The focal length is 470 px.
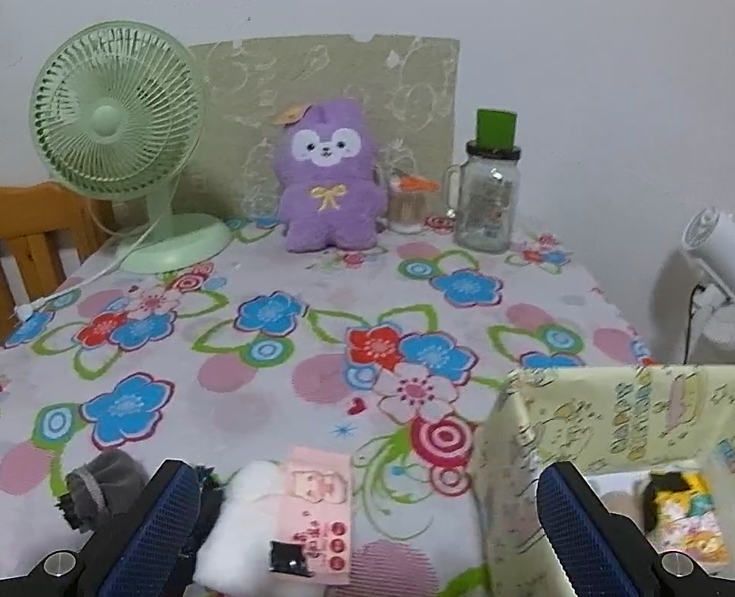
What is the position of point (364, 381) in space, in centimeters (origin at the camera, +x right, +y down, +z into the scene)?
(-0.2, 6.8, 37.8)

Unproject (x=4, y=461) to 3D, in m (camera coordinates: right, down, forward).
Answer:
(-0.297, 0.124, 0.276)

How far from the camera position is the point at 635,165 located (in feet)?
2.224

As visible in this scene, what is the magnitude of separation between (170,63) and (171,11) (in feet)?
0.767

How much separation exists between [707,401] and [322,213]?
1.536ft

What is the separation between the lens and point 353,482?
0.290 meters

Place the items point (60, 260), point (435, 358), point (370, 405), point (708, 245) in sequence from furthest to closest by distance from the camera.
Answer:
point (60, 260) > point (708, 245) > point (435, 358) > point (370, 405)

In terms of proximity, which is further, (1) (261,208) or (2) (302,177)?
(1) (261,208)

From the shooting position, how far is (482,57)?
0.607 m

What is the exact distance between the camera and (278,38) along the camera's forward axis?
58.8 centimetres

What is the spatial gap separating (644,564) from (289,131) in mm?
627

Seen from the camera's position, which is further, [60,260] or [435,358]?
[60,260]

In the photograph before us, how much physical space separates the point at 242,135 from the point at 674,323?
901 millimetres

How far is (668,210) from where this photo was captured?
715 mm

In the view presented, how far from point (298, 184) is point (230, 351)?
26.1cm

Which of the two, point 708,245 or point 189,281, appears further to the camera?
point 708,245

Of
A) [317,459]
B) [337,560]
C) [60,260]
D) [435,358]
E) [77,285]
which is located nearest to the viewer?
[337,560]

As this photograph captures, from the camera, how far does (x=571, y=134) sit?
660mm

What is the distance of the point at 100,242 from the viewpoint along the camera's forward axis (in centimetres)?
68.2

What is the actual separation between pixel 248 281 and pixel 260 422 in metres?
0.233

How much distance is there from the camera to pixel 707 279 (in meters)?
0.632

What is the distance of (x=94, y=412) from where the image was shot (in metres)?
0.331

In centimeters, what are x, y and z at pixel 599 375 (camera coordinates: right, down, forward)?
(12.8, 4.1, 23.2)
